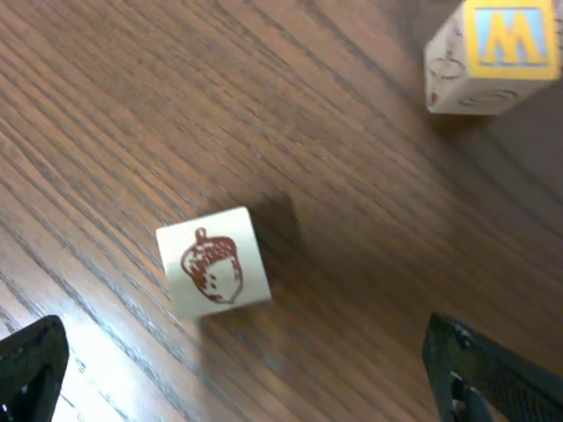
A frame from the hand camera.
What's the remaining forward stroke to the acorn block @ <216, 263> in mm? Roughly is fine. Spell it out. Twenty-nine millimetres
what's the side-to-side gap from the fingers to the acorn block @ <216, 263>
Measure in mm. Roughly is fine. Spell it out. Left seven millimetres
